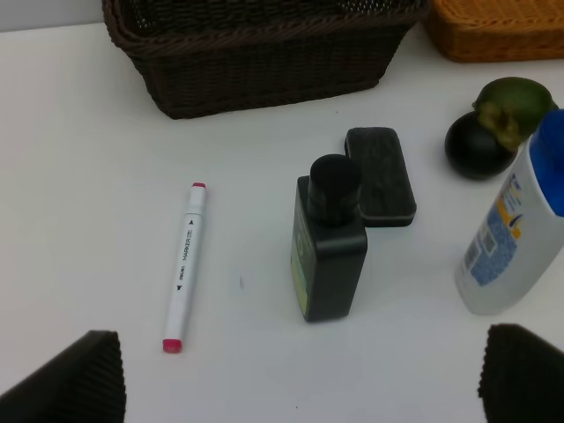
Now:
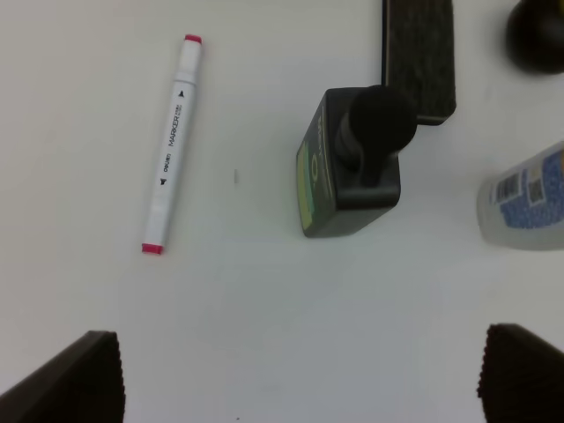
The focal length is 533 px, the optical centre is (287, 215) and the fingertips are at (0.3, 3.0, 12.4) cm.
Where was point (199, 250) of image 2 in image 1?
[214, 343]
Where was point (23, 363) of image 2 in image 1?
out of view
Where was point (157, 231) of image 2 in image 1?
[175, 327]
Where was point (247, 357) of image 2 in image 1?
out of view
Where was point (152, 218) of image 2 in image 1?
[171, 317]
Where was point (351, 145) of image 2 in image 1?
[316, 197]
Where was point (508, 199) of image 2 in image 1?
[474, 262]
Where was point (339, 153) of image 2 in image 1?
[312, 214]
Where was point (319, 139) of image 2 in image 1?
[298, 218]
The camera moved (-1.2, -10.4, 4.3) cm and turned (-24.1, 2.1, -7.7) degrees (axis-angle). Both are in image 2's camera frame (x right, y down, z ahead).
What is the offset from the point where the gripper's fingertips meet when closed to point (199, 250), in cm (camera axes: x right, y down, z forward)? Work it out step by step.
Match in image 1: (214, 343)
Lens distortion: small
Without the rotation = (214, 343) rotated by (24.1, -2.1, 7.7) degrees = (193, 104)
Disparity in y = 104 - 250 = -146 px
Pixels from centre = 104 - 215 = -111 px
Depth = (focal length · move down - pixels from centre · move ahead) / disparity = (533 · (-10.4) - (-111) · 4.3) / (-146) = (-5543.2 - (-477.3)) / (-146) = -5065.9 / (-146) = 34.7 cm
Right of the camera = (x - centre x) · depth / focal length = (199 - 287) · 34.7 / 533 = -5.7 cm
Down from the camera = (y - centre y) · depth / focal length = (250 - 215) · 34.7 / 533 = 2.3 cm
From the fingertips = (right, down, depth) - fingertips = (-5.7, 2.3, 34.7) - (0.3, 3.0, 12.4) = (-6.0, -0.7, 22.3) cm
If I closed now, would that point be between the fingertips? no
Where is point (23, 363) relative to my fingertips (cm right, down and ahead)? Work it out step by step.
Match in image 1: out of view, so can't triangulate
Estimated depth ≈ 31.9 cm
Right of the camera ≈ -15.6 cm
Down from the camera ≈ 8.8 cm
From the fingertips = (right, down, depth) - fingertips = (-15.6, 8.8, 31.9) - (0.3, 3.0, 12.4) = (-15.9, 5.8, 19.5) cm
If I closed now, would that point be between the fingertips? no
